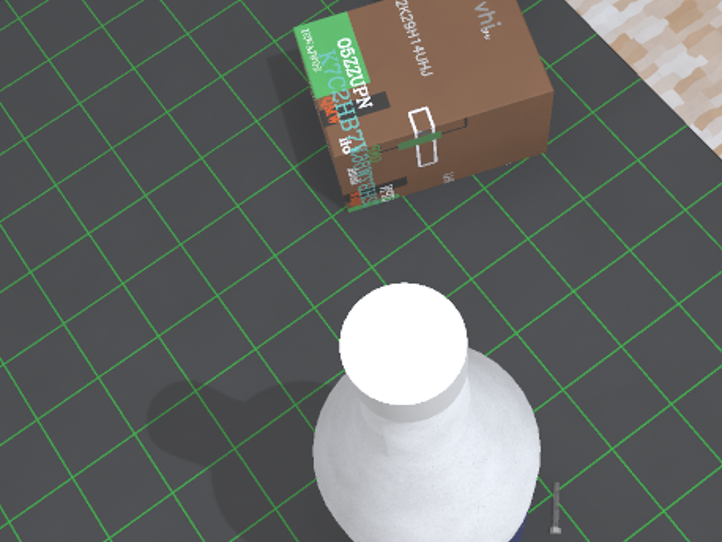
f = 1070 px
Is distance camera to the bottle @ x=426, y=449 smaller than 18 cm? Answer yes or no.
No.

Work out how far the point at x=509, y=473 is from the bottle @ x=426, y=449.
5.3 cm.

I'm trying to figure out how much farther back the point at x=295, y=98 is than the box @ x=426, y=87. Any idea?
8.4 cm.

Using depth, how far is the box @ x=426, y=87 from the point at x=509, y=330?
13.3 cm.

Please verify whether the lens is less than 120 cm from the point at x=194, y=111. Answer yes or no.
Yes.

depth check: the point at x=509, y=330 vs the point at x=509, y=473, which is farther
The point at x=509, y=330.

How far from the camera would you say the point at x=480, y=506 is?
32.8 cm.

